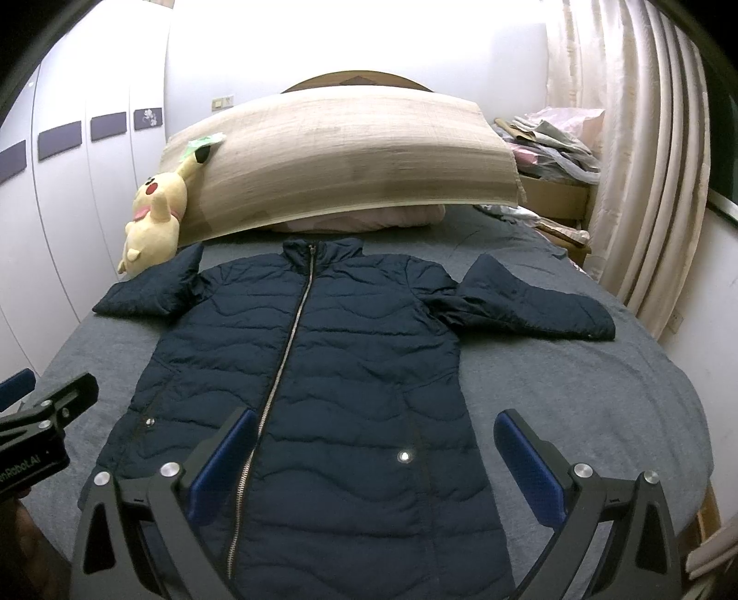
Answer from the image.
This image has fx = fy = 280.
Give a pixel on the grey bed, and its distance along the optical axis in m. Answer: 576,393, 0.340 metres
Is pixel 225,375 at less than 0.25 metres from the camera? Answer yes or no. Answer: No
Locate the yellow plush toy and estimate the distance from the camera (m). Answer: 152,216, 0.505 metres
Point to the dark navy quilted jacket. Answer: 332,369
